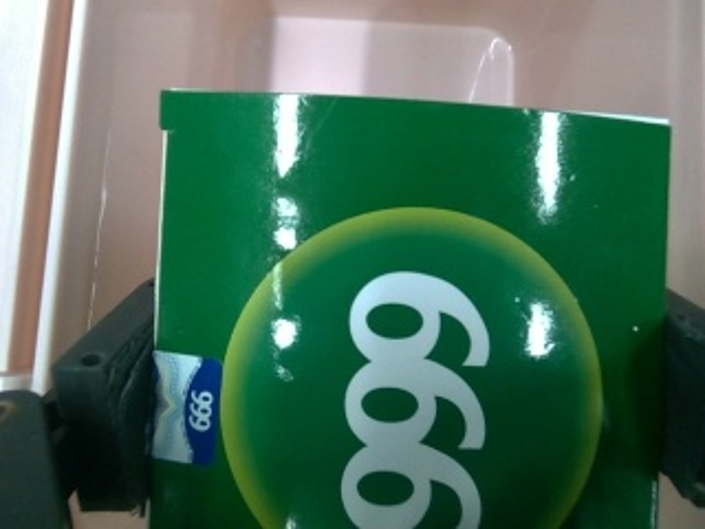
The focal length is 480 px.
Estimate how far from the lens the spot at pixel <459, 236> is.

I'd estimate 7.2 centimeters.

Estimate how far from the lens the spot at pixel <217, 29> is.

I'd estimate 24.9 centimeters.

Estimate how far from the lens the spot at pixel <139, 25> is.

I'd estimate 24.5 centimeters.

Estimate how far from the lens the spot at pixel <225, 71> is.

I'd estimate 25.1 centimeters.

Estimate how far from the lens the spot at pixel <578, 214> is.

I'd estimate 7.3 centimeters.

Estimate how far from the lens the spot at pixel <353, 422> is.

I'd estimate 7.2 centimeters.

